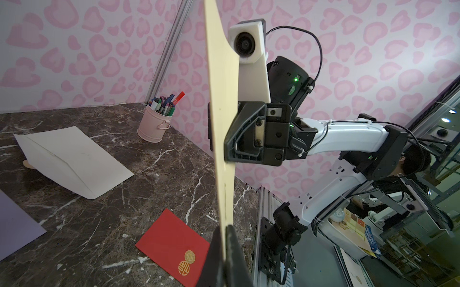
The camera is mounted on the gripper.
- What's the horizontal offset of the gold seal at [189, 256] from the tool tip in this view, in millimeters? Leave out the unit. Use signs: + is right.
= -81
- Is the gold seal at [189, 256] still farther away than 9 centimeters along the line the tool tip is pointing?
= Yes.
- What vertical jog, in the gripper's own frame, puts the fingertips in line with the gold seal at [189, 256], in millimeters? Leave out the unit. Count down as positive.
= 295
